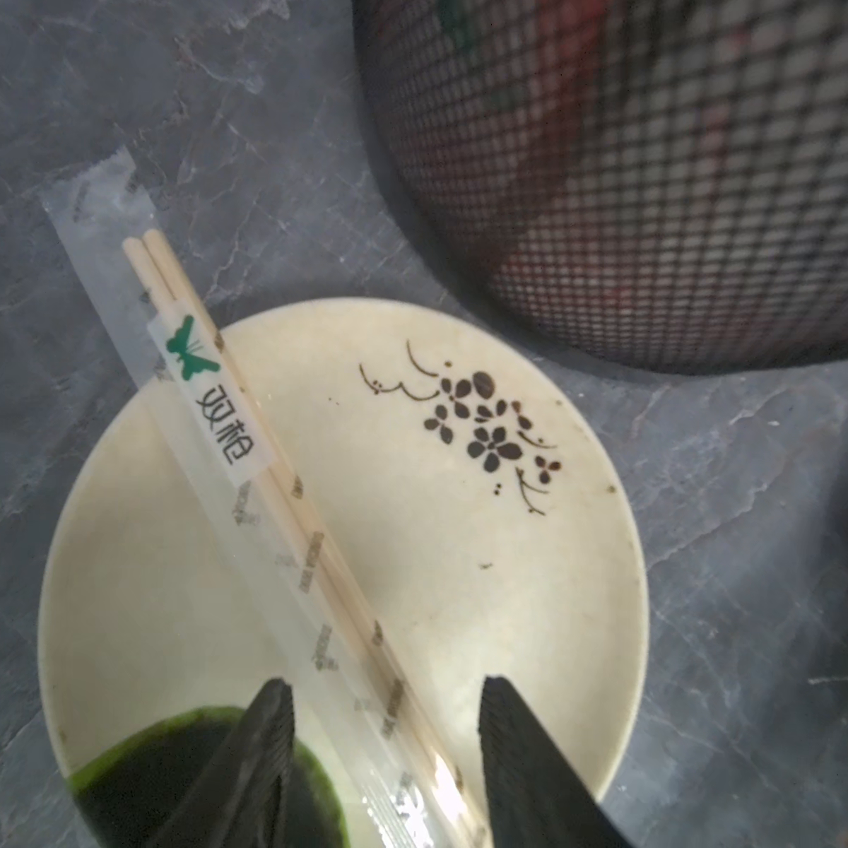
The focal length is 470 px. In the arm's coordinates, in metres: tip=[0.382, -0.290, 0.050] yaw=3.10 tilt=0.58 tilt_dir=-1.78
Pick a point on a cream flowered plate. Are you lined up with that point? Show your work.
Cream flowered plate: at (444, 558)
Going straight down, the gripper lands at: (376, 660)
Gap right in the image ≈ 0.021 m
Gap up in the image ≈ 0.020 m
Image right, in the arm's axes = (cos(yaw), sin(yaw)) = (cos(3.10), sin(3.10)) = (-0.999, 0.042)
Image up, in the arm's axes = (-sin(yaw), cos(yaw)) = (-0.042, -0.999)
Move = gap right × image right + gap up × image up = 0.021 × (-0.999, 0.042) + 0.020 × (-0.042, -0.999) = (-0.022, -0.019) m
New position = tip + move = (0.382, -0.290) + (-0.022, -0.019) = (0.360, -0.309) m
Length of the move = √((-0.022)² + (-0.019)²) = 0.029 m
Lined up (within 0.02 m)? 0.029 ≥ 0.02, so no
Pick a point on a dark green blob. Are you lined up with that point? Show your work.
Dark green blob: at (152, 763)
Going straight down, the gripper lands at: (376, 660)
Gap right in the image ≈ -0.055 m
Gap up in the image ≈ -0.023 m
Image right, in the arm's axes = (cos(yaw), sin(yaw)) = (cos(3.10), sin(3.10)) = (-0.999, 0.042)
Image up, in the arm's axes = (-sin(yaw), cos(yaw)) = (-0.042, -0.999)
Move = gap right × image right + gap up × image up = -0.055 × (-0.999, 0.042) + (-0.023) × (-0.042, -0.999) = (0.056, 0.021) m
New position = tip + move = (0.382, -0.290) + (0.056, 0.021) = (0.438, -0.269) m
Length of the move = √(0.056² + 0.021²) = 0.060 m
Lined up (within 0.02 m)? 0.060 ≥ 0.02, so no
